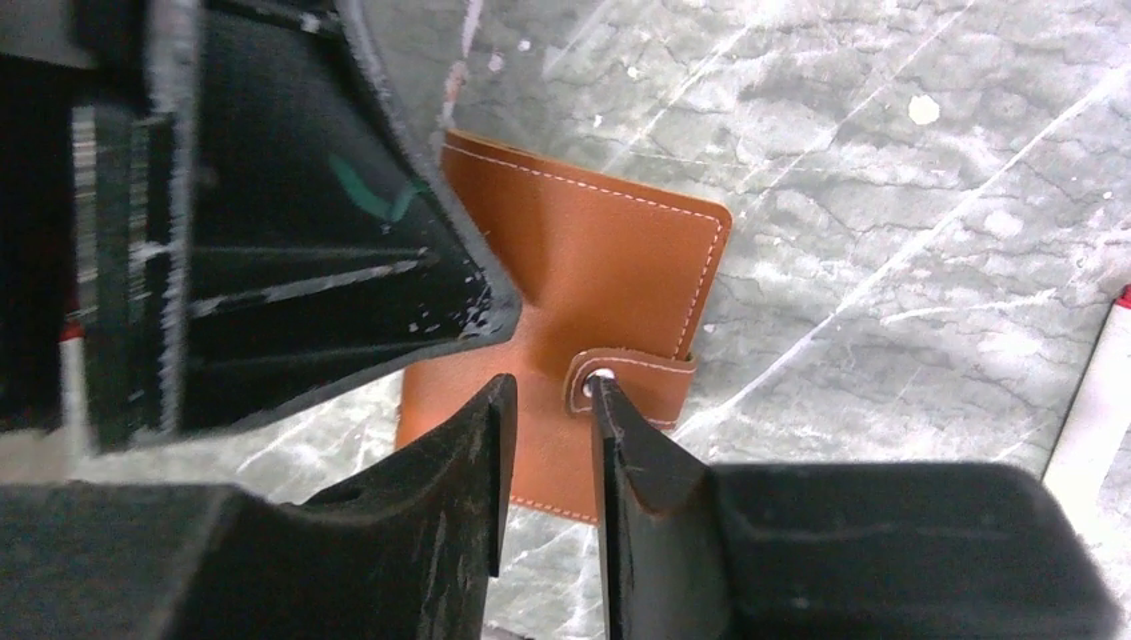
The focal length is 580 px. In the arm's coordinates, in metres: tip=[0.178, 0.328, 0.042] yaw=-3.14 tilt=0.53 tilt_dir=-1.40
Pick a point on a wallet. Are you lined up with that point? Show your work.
Wallet: pixel (606, 246)
Spot straight below the gripper: (561, 365)
Gap right in the picture ≈ 0.012 m
Gap up in the picture ≈ 0.035 m
Picture right, in the arm's axes = (cos(yaw), sin(yaw)) = (cos(-3.14), sin(-3.14)) = (-1.000, -0.002)
Picture up, in the arm's axes = (-sin(yaw), cos(yaw)) = (0.002, -1.000)
Move = gap right × picture right + gap up × picture up = 0.012 × (-1.000, -0.002) + 0.035 × (0.002, -1.000) = (-0.012, -0.035) m
New position = tip + move = (0.178, 0.328) + (-0.012, -0.035) = (0.166, 0.293) m
Length of the move = √((-0.012)² + (-0.035)²) = 0.037 m
Lined up (within 0.02 m)? 0.037 ≥ 0.02, so no
